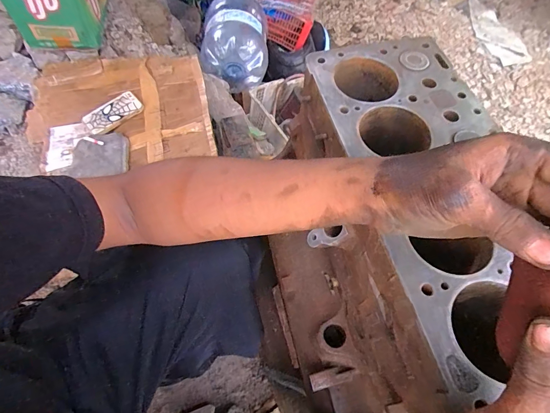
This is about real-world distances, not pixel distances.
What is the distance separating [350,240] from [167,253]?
0.683ft

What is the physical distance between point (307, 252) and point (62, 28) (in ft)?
3.001

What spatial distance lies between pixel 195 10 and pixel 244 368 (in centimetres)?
148.6

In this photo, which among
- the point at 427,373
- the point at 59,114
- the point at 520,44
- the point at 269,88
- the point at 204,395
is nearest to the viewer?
the point at 427,373

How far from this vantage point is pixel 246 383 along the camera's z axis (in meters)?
0.686

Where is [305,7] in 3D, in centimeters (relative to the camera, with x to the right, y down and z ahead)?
(13.8, -89.6, 147.4)

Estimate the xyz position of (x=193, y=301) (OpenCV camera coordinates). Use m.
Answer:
(-0.092, 0.107, 0.371)

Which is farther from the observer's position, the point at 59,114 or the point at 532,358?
the point at 59,114

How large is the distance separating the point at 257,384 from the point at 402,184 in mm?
629

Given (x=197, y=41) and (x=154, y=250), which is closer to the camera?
(x=154, y=250)

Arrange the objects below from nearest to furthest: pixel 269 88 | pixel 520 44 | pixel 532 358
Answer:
1. pixel 532 358
2. pixel 269 88
3. pixel 520 44

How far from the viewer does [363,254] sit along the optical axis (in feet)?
1.174

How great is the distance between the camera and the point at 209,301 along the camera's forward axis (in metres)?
0.377

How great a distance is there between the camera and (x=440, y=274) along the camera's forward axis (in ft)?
0.940

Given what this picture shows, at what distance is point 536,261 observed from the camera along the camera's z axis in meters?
0.179

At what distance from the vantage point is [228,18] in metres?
1.124

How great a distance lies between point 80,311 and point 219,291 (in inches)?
6.05

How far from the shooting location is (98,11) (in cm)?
96.2

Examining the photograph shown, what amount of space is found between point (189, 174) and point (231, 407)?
564 mm

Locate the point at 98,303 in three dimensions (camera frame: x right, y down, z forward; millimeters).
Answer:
(-198, 108, 365)

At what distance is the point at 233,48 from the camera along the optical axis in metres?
1.099

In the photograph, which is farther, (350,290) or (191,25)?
(191,25)

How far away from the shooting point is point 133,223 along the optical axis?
309mm
